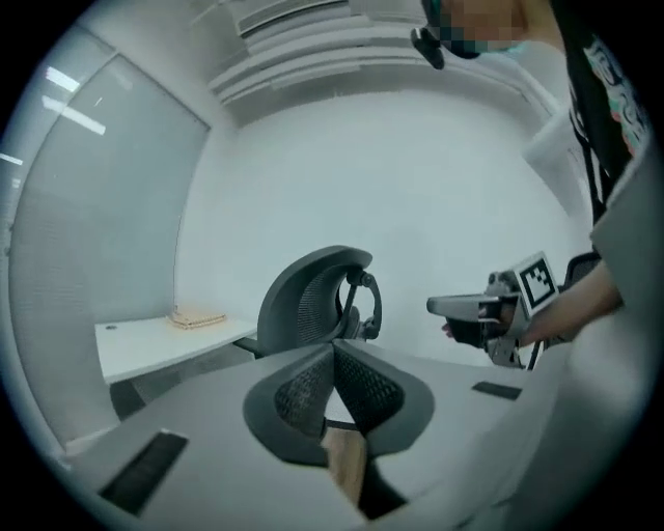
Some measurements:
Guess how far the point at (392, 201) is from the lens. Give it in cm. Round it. 84cm
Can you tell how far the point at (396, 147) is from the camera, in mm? 867mm
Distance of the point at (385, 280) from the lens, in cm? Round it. 81cm
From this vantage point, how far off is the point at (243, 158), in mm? 1114mm
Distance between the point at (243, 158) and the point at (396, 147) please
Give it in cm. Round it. 125cm
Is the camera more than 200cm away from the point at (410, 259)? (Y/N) N
